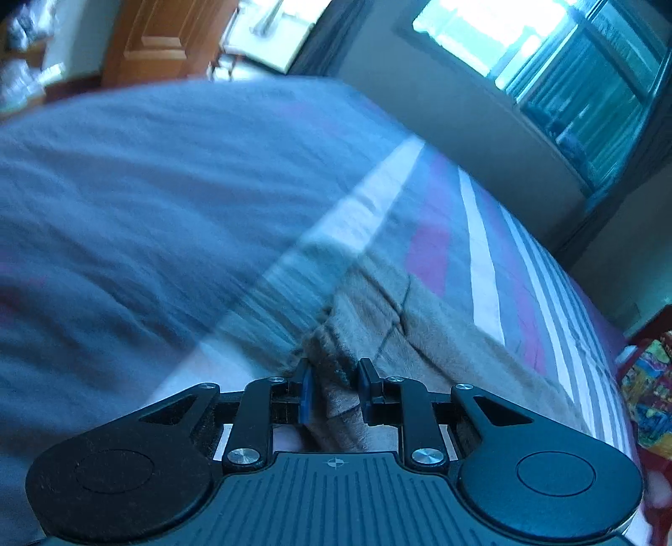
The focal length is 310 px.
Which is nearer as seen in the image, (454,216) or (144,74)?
(454,216)

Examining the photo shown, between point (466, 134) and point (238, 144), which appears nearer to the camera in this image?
point (238, 144)

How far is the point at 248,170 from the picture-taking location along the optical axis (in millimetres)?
284

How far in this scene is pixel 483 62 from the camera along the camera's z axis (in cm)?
137.8

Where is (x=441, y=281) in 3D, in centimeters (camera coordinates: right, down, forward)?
(12.2, -1.1, 35.3)

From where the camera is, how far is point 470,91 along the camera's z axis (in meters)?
1.351

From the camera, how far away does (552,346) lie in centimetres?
44.3

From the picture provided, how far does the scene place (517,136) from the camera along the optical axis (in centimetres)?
142.5

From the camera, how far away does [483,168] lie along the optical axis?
5.120 feet

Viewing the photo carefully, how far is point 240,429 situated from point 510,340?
0.378 meters

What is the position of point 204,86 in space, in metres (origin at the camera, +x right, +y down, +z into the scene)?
(-0.195, -0.302, 0.362)

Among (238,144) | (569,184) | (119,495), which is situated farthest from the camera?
(569,184)

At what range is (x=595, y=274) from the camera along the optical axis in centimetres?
162.5

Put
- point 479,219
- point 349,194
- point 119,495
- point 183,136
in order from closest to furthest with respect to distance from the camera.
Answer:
point 119,495 → point 183,136 → point 349,194 → point 479,219

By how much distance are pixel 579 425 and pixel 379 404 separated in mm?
388

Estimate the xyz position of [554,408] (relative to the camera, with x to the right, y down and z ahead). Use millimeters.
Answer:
(256, 138, 286)

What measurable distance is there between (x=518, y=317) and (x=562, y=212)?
1719 millimetres

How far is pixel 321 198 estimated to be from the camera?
1.062 ft

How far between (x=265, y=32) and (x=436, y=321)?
3.248 metres

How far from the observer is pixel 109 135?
0.662 ft

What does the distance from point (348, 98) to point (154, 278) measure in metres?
0.847

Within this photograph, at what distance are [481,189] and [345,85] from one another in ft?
1.981

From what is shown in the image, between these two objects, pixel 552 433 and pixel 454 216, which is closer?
pixel 552 433
